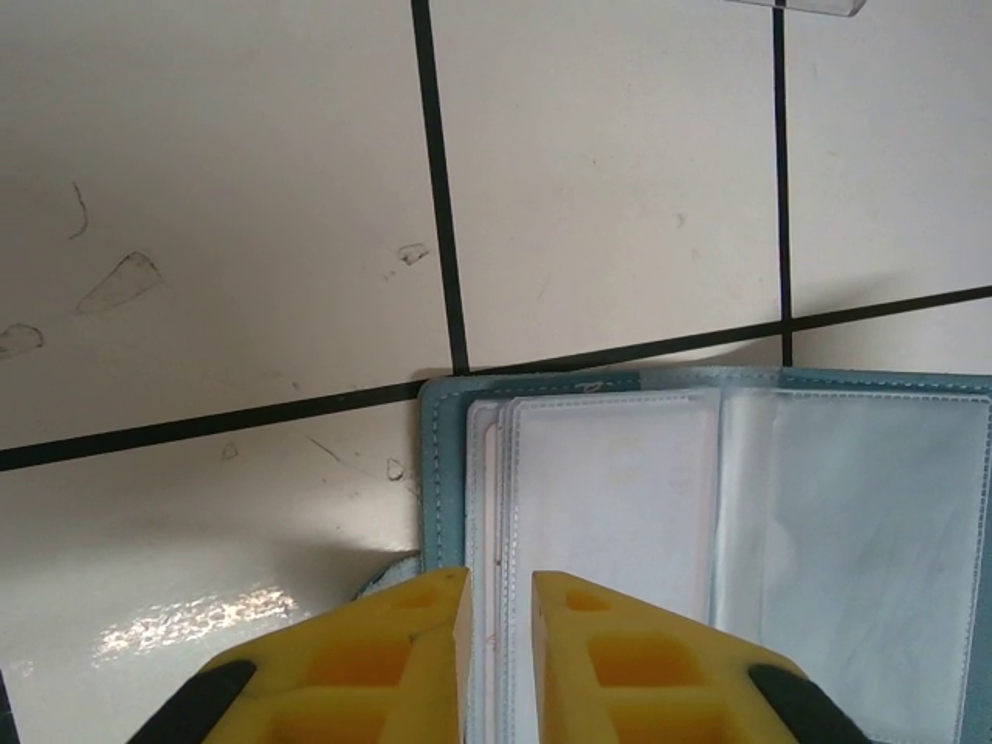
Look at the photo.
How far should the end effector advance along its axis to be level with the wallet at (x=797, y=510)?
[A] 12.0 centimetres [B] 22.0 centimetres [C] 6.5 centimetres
C
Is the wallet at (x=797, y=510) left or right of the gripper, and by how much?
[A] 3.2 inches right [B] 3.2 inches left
A
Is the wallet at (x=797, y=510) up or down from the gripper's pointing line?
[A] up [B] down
B
